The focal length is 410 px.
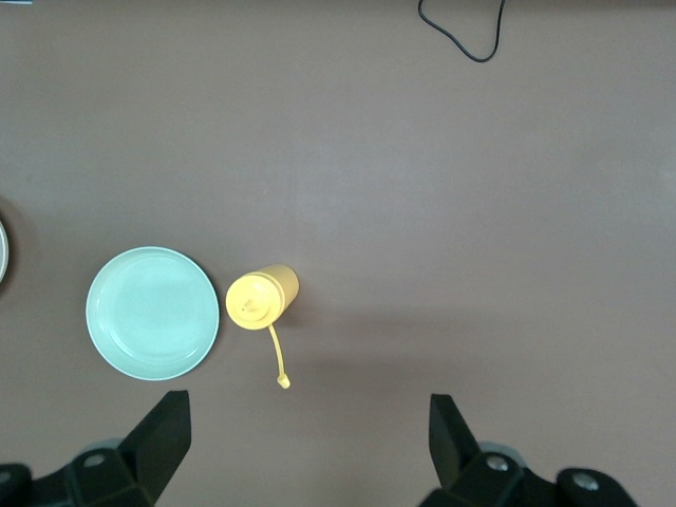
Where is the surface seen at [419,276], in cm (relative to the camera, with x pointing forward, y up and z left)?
(61.1, -3.1, -11.8)

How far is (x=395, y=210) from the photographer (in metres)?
0.608

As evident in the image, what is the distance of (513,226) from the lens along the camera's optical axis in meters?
0.606

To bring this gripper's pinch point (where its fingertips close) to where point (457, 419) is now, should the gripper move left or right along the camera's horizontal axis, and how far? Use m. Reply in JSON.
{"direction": "right", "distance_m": 0.048}

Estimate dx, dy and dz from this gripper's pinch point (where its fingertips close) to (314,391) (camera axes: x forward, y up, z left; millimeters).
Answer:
(458, -147, 29)

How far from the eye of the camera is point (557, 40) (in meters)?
0.595

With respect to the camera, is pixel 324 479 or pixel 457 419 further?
pixel 324 479

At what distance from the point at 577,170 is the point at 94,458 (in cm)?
67.1

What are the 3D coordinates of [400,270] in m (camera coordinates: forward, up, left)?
(0.611, -0.023, -0.090)

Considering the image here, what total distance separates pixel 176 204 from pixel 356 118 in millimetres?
298

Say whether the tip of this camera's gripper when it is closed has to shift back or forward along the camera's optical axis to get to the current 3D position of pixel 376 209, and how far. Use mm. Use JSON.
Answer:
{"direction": "forward", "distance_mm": 445}

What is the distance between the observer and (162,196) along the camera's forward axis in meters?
0.614

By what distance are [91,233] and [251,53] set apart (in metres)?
0.365

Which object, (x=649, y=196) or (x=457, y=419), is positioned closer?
(x=457, y=419)

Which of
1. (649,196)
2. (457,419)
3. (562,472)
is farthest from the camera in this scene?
(649,196)

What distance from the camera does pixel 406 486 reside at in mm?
625

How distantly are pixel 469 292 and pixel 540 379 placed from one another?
17.3 centimetres

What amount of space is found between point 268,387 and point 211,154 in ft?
1.187

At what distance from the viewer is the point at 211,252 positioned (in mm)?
616

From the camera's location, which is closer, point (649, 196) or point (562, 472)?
point (562, 472)

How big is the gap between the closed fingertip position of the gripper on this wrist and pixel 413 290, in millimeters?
464

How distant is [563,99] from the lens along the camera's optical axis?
59.8 centimetres

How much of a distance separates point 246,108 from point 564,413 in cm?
66.5

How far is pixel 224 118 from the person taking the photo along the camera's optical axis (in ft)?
1.994

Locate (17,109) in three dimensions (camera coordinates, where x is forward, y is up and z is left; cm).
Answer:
(61.3, 22.1, 48.9)

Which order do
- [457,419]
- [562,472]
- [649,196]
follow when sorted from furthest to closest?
[649,196] > [457,419] > [562,472]

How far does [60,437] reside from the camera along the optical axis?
0.632m
